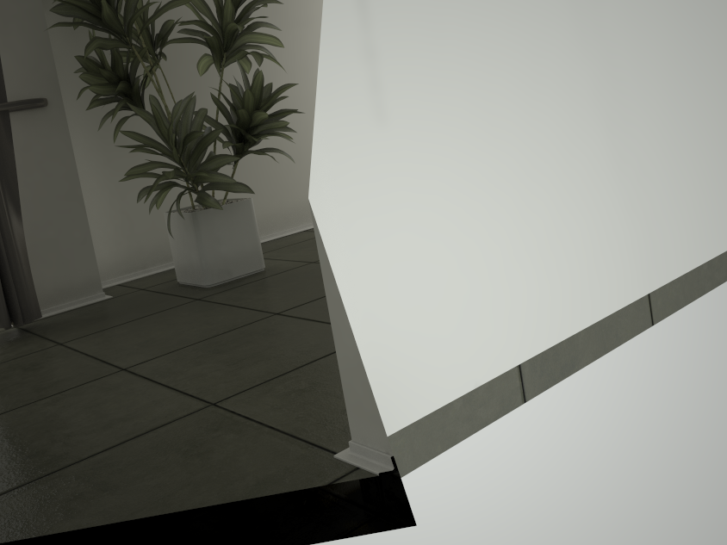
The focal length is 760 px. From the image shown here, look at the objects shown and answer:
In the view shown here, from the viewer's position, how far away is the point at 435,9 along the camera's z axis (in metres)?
1.67

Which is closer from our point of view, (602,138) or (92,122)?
(602,138)

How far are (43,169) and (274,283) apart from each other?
3.92 ft

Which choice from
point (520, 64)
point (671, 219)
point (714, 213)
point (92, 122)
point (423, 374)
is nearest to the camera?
point (423, 374)

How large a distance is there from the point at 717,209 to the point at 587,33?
883mm

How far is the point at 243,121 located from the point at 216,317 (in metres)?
1.03

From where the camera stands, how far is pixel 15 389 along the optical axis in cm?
246

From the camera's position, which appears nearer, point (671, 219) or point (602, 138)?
point (602, 138)

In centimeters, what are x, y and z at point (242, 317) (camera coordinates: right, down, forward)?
(-45, 16, 286)

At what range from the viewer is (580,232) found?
2050 mm

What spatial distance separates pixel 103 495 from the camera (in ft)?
5.30

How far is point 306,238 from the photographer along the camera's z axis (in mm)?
4401

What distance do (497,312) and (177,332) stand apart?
54.6 inches

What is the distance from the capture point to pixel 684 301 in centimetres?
242

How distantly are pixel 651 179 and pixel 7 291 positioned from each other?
99.0 inches

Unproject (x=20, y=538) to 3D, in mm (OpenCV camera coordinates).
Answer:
(-645, 496, 1501)

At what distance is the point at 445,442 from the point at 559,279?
55cm

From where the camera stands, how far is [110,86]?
3445mm

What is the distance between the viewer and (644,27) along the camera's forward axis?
2220 mm

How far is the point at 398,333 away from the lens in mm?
1648

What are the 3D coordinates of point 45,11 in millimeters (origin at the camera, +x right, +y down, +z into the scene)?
(-1585, -1294, 3680)

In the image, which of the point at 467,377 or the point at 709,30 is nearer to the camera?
the point at 467,377

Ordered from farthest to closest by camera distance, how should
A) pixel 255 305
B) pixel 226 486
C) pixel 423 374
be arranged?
pixel 255 305 → pixel 423 374 → pixel 226 486
